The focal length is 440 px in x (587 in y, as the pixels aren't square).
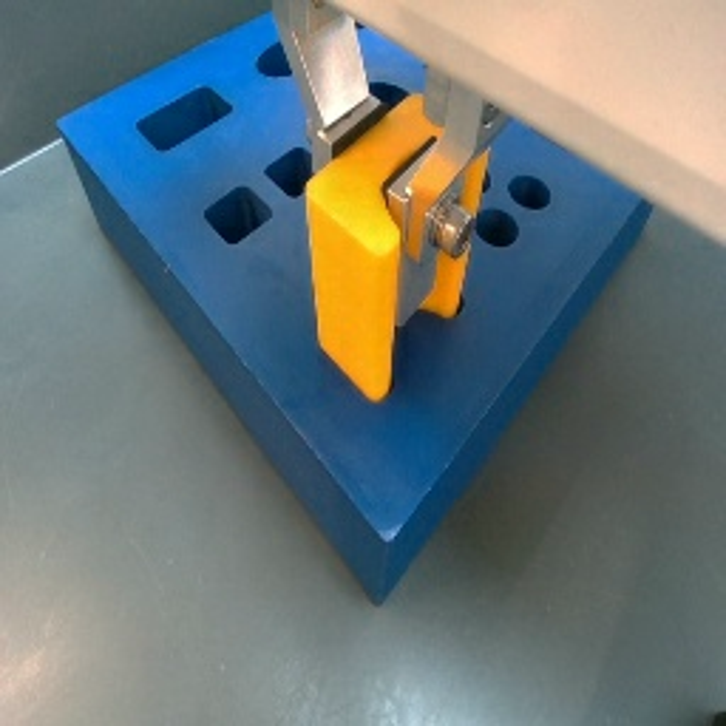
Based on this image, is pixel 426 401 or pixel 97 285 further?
pixel 97 285

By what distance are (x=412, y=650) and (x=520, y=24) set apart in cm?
14.6

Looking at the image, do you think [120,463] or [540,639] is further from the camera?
[120,463]

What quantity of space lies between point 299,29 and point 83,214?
0.216m

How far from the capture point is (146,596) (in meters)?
0.164

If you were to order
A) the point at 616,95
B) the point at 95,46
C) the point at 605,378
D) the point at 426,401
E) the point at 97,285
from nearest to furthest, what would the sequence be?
1. the point at 616,95
2. the point at 426,401
3. the point at 605,378
4. the point at 97,285
5. the point at 95,46

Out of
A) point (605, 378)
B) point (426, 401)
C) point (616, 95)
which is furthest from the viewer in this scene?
point (605, 378)

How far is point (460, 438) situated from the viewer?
13.9 cm

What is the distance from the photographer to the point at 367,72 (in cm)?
24.5

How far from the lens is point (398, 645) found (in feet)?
0.516

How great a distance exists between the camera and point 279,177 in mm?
212

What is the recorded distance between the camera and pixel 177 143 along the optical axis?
23.9 cm

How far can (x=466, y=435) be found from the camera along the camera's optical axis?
0.459 ft

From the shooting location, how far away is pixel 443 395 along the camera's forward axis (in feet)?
0.481

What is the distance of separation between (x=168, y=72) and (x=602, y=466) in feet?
0.874

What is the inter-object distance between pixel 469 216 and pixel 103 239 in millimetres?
229

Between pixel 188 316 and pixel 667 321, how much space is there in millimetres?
236

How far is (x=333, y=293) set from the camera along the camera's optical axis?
0.133 m

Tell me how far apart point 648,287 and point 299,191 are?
19.2cm

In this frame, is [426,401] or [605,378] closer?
[426,401]

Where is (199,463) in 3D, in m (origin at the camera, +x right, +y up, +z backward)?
(-0.067, -0.033, -0.190)

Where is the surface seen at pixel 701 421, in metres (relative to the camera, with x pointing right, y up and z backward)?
(0.159, -0.020, -0.200)

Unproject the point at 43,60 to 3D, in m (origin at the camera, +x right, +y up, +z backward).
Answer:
(-0.202, 0.148, -0.286)
